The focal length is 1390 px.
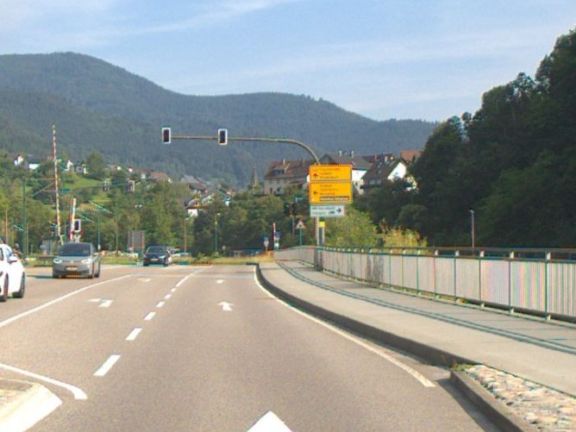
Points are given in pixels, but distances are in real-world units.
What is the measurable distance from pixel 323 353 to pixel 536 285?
685 cm

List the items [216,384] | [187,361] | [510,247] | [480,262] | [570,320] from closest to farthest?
[216,384], [187,361], [570,320], [510,247], [480,262]

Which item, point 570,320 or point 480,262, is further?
point 480,262

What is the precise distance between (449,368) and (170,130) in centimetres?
5699

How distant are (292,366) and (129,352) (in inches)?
113

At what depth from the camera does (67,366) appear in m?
16.8

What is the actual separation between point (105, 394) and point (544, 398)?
14.2ft

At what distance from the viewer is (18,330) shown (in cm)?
2322

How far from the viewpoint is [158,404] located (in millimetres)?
13103

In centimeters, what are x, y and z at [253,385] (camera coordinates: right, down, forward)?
(-37, 176, 1524)

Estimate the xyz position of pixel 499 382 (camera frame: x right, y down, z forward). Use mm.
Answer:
(2147, 1620, 14407)

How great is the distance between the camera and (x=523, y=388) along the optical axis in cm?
1364

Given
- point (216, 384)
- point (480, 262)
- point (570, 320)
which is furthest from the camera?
point (480, 262)

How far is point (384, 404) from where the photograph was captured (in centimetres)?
1347

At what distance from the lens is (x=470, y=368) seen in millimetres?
16086

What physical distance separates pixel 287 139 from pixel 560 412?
62.0m

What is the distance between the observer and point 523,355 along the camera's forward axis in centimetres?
1743

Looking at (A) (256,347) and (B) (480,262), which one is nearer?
(A) (256,347)

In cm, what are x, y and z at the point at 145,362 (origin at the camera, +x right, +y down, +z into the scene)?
(-182, 179, 1765)

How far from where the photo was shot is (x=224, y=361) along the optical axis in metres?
18.1

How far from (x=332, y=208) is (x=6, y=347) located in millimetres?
54466

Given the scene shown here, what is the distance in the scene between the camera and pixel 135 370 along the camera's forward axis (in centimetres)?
1661

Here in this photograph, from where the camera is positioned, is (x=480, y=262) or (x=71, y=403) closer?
(x=71, y=403)
